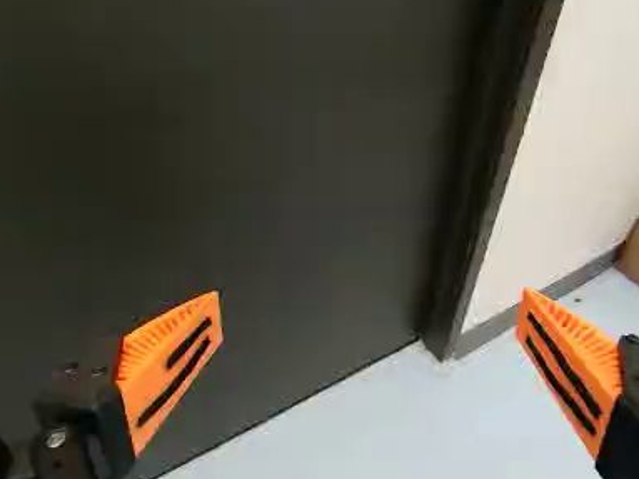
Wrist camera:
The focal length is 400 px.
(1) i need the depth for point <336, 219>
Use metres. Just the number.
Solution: 0.638
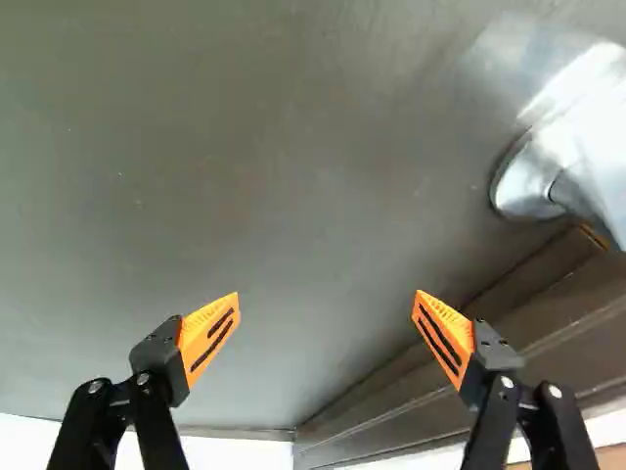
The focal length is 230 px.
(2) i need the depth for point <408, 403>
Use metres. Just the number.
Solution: 0.321
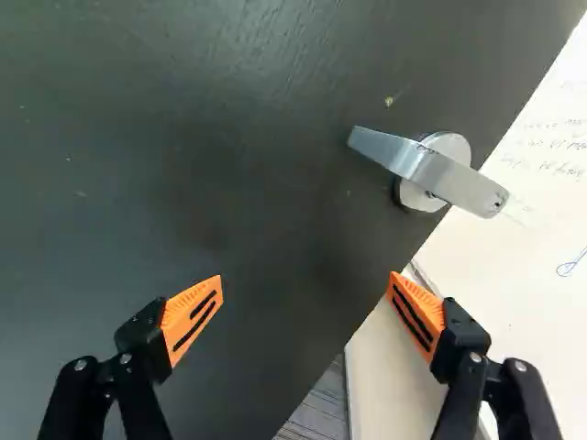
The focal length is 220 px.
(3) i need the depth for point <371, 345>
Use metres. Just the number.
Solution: 1.116
